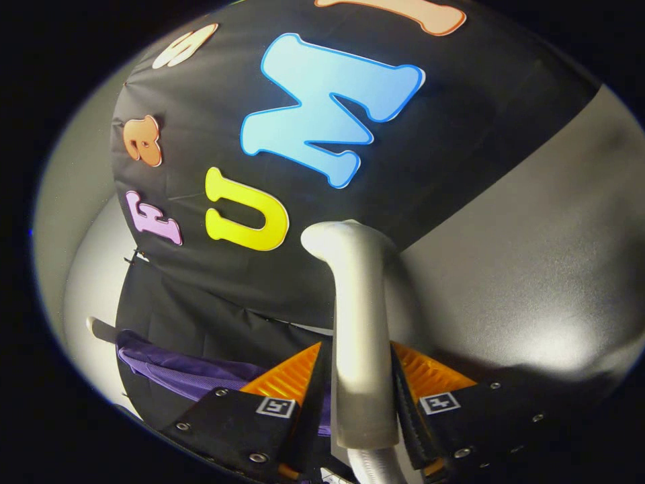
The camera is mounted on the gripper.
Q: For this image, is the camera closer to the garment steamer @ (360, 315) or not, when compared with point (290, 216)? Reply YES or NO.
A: YES.
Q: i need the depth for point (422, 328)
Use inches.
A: 6 inches.
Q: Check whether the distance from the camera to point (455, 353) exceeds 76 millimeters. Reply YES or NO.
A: YES.
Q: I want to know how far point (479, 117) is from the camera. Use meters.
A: 0.28 meters.
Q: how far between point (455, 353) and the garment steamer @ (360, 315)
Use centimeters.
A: 8 centimeters.
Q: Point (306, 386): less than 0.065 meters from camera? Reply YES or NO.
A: NO.
